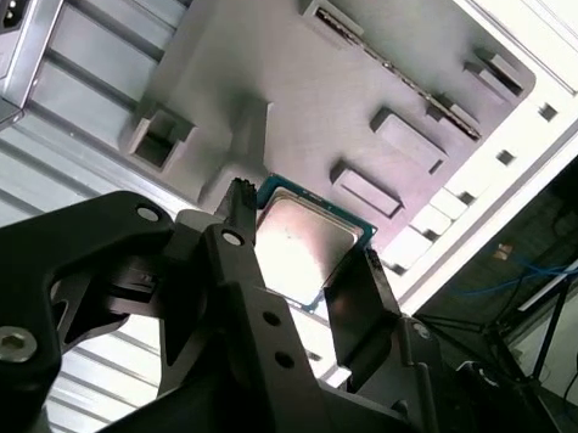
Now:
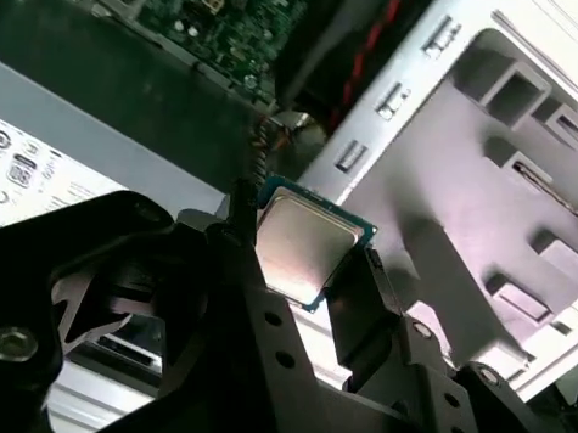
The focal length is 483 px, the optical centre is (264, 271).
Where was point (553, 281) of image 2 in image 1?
[400, 169]
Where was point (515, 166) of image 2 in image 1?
[318, 13]
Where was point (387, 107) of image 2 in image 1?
out of view
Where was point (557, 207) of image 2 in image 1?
[392, 78]
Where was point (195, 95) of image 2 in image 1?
out of view
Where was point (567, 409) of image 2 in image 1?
[523, 380]
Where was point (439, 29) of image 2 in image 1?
out of view
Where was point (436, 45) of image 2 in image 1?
out of view
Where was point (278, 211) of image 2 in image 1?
moved
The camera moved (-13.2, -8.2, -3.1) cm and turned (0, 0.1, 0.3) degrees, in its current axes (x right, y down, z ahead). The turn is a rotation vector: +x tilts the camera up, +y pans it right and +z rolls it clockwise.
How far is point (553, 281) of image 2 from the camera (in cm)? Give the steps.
In image 1: (400, 169)
Lens distortion: small
Corrected for the turn = (400, 169) rotated by (0, -0.1, -0.3) degrees = (399, 168)
Disparity in x = 399 − 553 = -154 px
Pixels from centre = 399 − 264 = 135 px
Depth = (focal length × move right − pixels from centre × move ahead) ÷ disparity = (483 × (-13.2) − 135 × (-3.1)) ÷ (-154) = (-6375.6 − (-418.5)) ÷ (-154) = -5957.1 ÷ (-154) = 38.7 cm
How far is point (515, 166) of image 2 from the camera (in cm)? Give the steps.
In image 1: (318, 13)
Lens distortion: small
Corrected for the turn = (318, 13) rotated by (0, -0.1, -0.3) degrees = (316, 13)
Disparity in x = 316 − 515 = -199 px
Pixels from centre = 316 − 264 = 52 px
Depth = (focal length × move right − pixels from centre × move ahead) ÷ disparity = (483 × (-13.2) − 52 × (-3.1)) ÷ (-199) = (-6375.6 − (-161.2)) ÷ (-199) = -6214.4 ÷ (-199) = 31.2 cm
